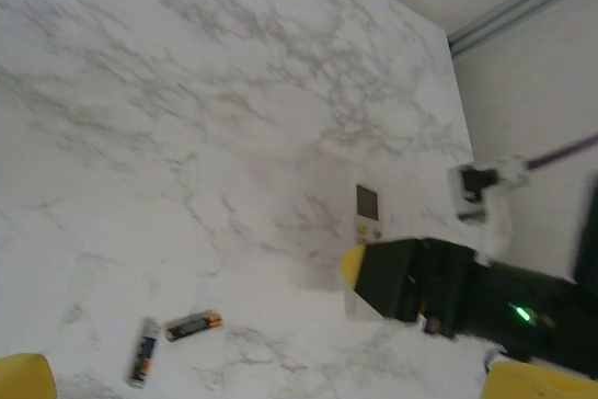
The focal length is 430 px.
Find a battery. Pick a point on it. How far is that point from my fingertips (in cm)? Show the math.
Where the fingertips would meet: at (269, 380), depth ~ 9.5 cm
Battery: at (150, 328), depth ~ 29.9 cm
Forward = object depth - fingertip depth = 29.9 - 9.5 = 20.4 cm
Right of the fingertips ~ -8.1 cm
Down from the fingertips ~ 2.7 cm
Distance = sqrt(forward**2 + right**2 + down**2) = sqrt(20.4**2 + (-8.1)**2 + 2.7**2) = 22.1 cm
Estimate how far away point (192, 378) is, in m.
0.311
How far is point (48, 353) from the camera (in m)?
0.256
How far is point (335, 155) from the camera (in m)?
0.472
